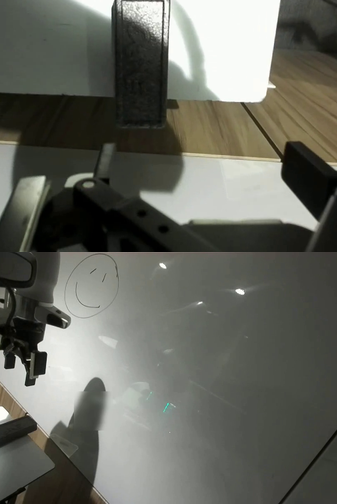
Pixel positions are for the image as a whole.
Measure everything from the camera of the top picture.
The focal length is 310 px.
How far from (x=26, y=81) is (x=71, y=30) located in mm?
72

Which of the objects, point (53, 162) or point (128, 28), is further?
point (53, 162)

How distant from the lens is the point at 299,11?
123.5 centimetres

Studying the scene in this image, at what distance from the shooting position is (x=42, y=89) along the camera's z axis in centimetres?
30.9

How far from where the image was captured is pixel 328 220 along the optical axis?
9.1cm

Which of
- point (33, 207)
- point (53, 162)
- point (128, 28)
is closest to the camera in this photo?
point (33, 207)

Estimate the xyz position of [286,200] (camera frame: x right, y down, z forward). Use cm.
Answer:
(17.2, 10.9, 46.3)

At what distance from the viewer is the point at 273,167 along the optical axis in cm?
53.3

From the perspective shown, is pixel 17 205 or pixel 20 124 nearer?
pixel 17 205

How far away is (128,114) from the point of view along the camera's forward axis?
0.929 feet

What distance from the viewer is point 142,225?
84 millimetres

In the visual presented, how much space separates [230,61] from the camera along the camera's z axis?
1.020 ft

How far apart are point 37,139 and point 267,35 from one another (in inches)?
15.92

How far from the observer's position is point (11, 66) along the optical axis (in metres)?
0.302

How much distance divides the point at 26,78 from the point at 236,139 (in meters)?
0.409

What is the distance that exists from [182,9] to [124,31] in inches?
2.58

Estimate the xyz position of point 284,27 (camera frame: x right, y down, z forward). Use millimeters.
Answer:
(461, -396, 1257)
